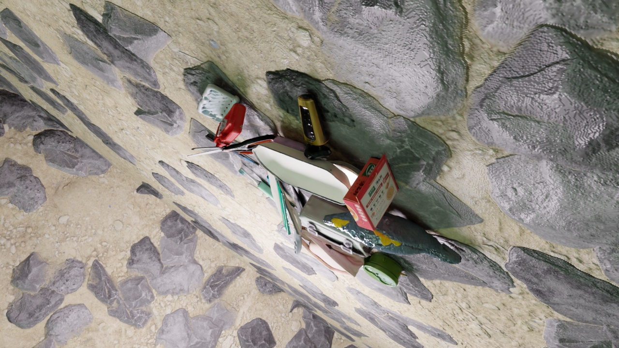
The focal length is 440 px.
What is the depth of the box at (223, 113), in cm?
108.5
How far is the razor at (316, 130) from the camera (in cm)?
89.3
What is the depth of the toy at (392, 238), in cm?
105.8
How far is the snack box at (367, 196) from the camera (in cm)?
90.8
